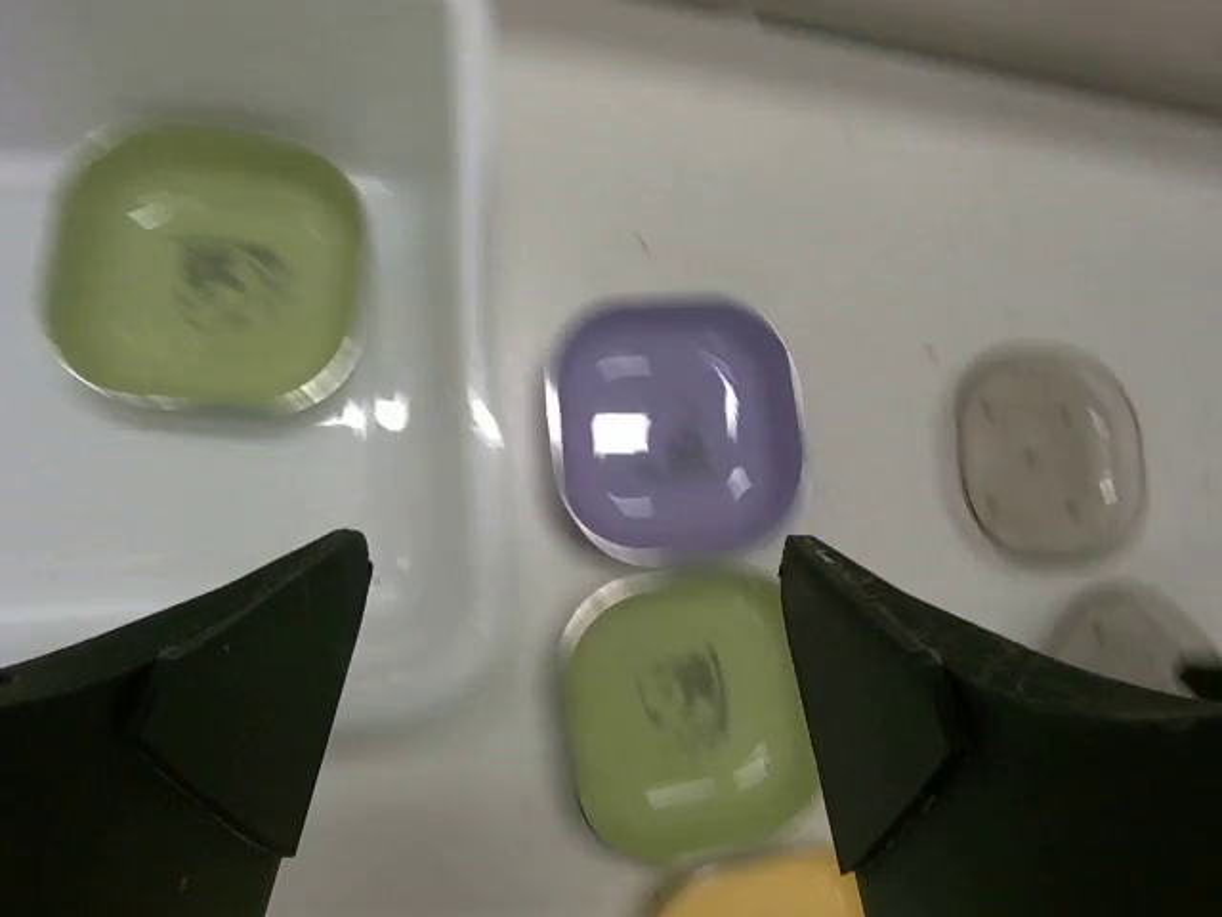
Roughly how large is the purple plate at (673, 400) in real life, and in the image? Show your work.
Real size ~ 15.1 cm
Opposite edges: (655, 301), (695, 555)
Size in the image = sqrt((695 - 655)**2 + (555 - 301)**2) = 257 px
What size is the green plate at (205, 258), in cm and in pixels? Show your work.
Real size ~ 13.9 cm
Opposite edges: (197, 404), (212, 131)
Size in the image = sqrt((212 - 197)**2 + (404 - 131)**2) = 273 px
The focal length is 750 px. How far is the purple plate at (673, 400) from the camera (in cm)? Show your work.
Depth = focal length * real size / size in the image = 750 * 15.1 / 257 = 44.1 cm
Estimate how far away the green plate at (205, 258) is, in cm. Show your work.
Depth = focal length * real size / size in the image = 750 * 13.9 / 273 = 38.2 cm
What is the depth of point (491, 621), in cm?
40.2
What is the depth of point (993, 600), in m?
0.471
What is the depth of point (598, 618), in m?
0.414
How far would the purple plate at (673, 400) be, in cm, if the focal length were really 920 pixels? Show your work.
Depth = focal length * real size / size in the image = 920 * 15.1 / 257 = 54.1 cm
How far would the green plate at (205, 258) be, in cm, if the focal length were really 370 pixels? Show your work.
Depth = focal length * real size / size in the image = 370 * 13.9 / 273 = 18.8 cm
